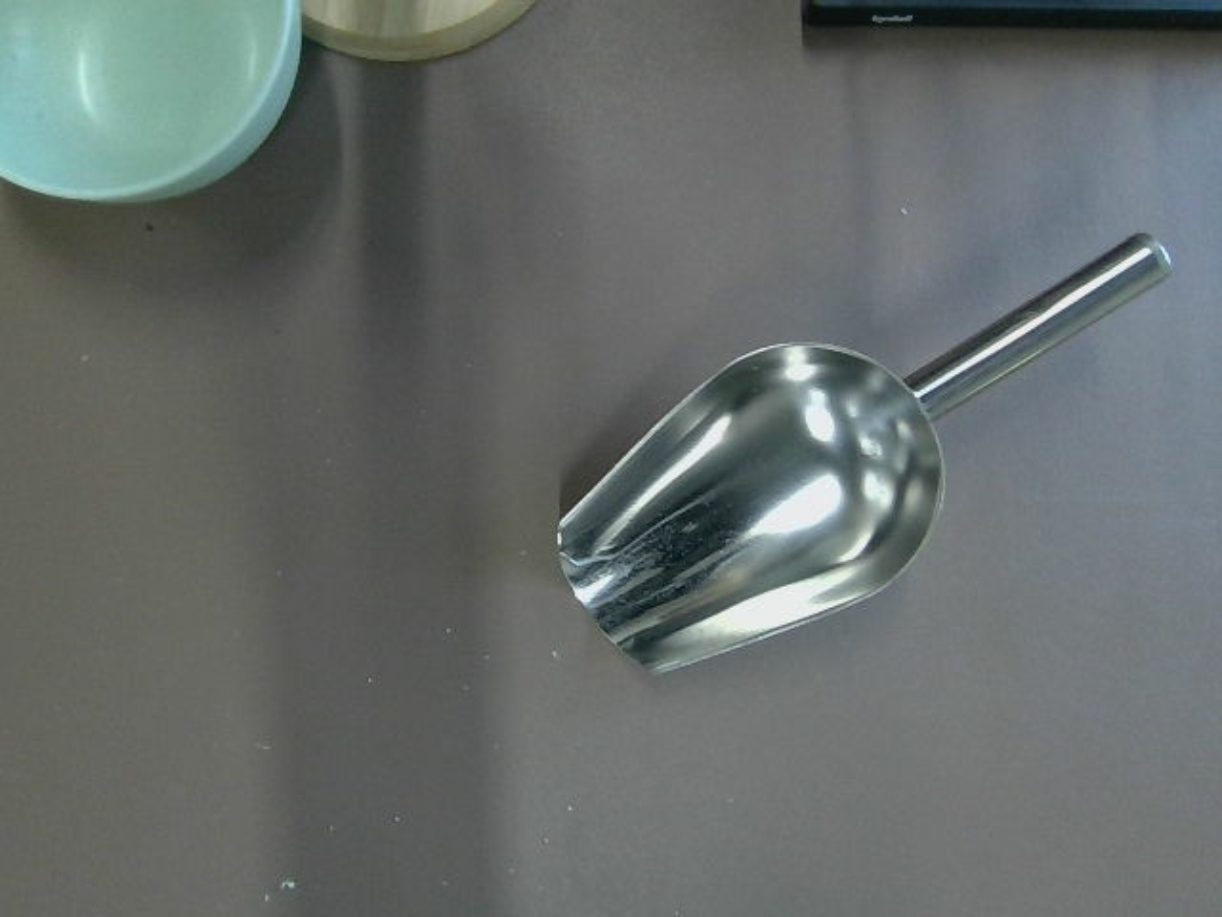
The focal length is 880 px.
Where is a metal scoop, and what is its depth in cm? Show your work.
Location: (778, 497)
Edge pixels: (603, 628), (1089, 263)
Size in the image = √((1089 − 603)² + (628 − 263)²) = 608 px
Physical size ≈ 22.0 cm
Distance = focal length × physical size ÷ size in the image = 880 × 22.0 ÷ 608 = 31.8 cm
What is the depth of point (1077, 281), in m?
0.30
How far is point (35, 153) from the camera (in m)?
0.32
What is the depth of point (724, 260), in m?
0.35
